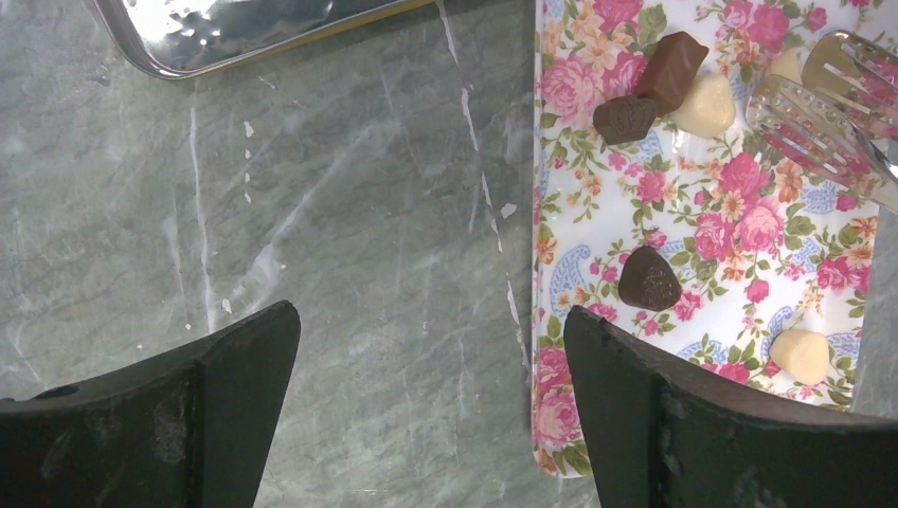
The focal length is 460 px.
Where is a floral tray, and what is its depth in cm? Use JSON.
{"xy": [758, 230], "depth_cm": 26.4}
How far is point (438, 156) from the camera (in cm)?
22.4
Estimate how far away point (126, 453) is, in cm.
7.0
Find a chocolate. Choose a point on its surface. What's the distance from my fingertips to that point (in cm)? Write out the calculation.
Where the fingertips would meet: at (428, 310), depth ≈ 14.9 cm
Chocolate: at (678, 57), depth ≈ 22.2 cm
Forward = object depth - fingertip depth = 22.2 - 14.9 = 7.3 cm
Right of the fingertips ≈ 11.9 cm
Down from the fingertips ≈ -11.5 cm
Straight-line distance = √(forward² + right² + down²) = √(7.3² + 11.9² + (-11.5)²) = 18.1 cm
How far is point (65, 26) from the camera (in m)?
0.184
